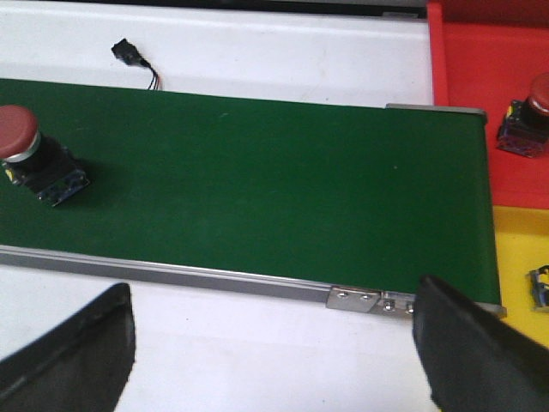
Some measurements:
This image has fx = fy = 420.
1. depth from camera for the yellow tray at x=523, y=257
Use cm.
35.0 centimeters.
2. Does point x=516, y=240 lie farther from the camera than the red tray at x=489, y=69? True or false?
False.
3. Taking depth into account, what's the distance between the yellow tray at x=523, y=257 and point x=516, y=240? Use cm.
1.5 centimeters.
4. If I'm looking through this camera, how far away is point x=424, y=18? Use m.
0.472 meters.
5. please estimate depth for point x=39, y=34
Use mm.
486 millimeters.
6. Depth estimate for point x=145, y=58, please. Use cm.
46.3 centimeters.
